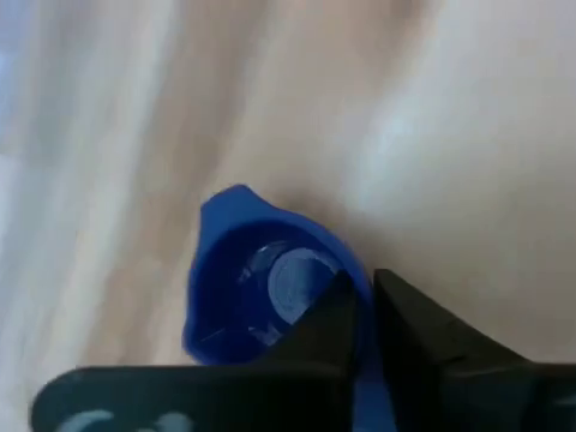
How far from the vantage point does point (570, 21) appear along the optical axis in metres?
0.09

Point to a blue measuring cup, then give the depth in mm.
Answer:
[256, 282], 121 mm

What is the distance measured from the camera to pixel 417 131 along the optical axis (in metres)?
0.11

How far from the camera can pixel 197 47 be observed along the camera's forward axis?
0.13 metres

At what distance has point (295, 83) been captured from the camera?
0.395 ft

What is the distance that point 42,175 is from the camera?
16.6cm

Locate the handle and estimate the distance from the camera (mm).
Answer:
(364, 383), 95 mm

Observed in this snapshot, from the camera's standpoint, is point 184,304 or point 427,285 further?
point 184,304

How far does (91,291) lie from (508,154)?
15.6 cm

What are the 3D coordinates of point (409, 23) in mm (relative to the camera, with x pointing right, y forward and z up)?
(34, 106, 54)

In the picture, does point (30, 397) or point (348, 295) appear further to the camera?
point (30, 397)

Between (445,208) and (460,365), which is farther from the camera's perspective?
(445,208)

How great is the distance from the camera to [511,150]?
9.8cm

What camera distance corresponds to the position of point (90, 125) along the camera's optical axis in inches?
6.08

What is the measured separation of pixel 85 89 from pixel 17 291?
0.09m

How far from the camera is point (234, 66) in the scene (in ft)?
0.42

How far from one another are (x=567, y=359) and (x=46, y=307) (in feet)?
0.62

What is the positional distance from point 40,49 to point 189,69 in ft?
0.23

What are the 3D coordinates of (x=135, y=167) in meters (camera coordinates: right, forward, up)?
(-0.055, 0.147, 0.018)
